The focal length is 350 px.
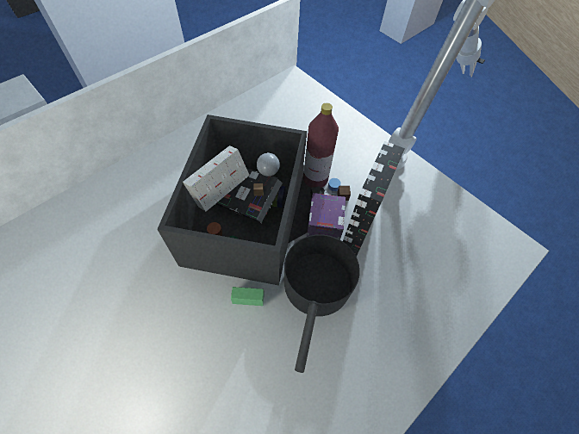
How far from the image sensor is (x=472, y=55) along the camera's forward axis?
1.17m

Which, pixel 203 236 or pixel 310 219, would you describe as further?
pixel 310 219

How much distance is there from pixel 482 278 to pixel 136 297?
3.304ft

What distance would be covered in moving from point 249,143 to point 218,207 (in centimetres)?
22.7

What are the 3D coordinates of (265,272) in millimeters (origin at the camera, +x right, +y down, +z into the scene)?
(-64, 150, 953)

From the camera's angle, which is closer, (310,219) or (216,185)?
(216,185)

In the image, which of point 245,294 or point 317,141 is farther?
point 317,141

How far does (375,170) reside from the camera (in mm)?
864

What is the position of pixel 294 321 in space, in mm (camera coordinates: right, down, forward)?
(13, 288, 965)

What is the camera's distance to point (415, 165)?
127.5 cm

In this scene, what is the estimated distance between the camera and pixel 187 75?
47.39 inches

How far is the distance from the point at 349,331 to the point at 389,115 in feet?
6.72

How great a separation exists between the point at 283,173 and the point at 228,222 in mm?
251

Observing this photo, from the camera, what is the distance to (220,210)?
1.14m

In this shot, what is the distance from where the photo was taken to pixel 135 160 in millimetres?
1242

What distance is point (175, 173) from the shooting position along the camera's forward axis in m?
1.22

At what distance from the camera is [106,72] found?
2.46 metres
